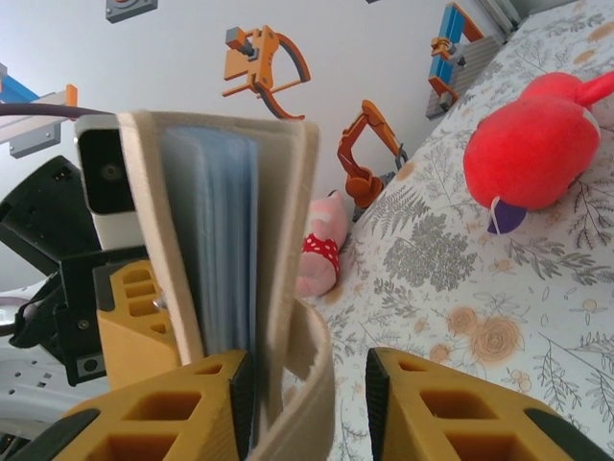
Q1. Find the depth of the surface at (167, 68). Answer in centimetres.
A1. ~60.7 cm

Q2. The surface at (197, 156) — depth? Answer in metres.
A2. ~0.074 m

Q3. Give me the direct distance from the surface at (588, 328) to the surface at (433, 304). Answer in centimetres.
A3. ~15.4 cm

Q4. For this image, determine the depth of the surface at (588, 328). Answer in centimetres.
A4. ~27.5 cm

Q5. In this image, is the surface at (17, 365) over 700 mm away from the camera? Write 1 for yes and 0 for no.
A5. 0

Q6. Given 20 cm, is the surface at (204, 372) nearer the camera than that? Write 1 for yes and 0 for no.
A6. 1

